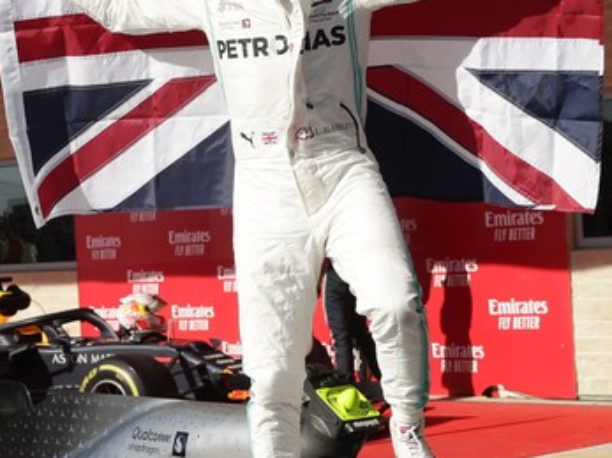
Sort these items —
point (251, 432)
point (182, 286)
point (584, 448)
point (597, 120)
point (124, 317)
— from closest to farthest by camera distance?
point (251, 432), point (597, 120), point (584, 448), point (124, 317), point (182, 286)

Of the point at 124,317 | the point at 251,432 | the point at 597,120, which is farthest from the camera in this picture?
the point at 124,317

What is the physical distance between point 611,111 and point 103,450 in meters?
9.39

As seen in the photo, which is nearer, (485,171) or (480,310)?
(485,171)

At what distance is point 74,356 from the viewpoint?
11.6 meters

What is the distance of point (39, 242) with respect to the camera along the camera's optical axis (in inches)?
743

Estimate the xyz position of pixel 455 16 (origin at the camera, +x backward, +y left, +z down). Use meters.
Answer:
(-5.74, -0.49, -0.69)

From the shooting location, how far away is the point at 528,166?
5.65 m

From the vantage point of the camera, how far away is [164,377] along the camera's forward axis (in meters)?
10.6

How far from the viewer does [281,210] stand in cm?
454

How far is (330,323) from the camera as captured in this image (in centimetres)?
1322

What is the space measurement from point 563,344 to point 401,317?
372 inches

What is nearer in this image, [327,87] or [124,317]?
[327,87]

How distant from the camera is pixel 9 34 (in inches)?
235

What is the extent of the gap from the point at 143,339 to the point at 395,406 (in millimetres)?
7574

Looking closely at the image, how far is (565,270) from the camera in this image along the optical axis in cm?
1359

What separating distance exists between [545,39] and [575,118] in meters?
0.28

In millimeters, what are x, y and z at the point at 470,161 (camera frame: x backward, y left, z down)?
(-5739, -534, -220)

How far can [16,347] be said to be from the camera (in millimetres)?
11878

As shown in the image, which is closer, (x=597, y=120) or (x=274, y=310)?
(x=274, y=310)

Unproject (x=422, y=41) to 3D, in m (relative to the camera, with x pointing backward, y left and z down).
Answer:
(-5.75, -0.38, -0.61)

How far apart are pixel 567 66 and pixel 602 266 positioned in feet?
25.9

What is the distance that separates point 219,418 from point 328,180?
27.4 inches
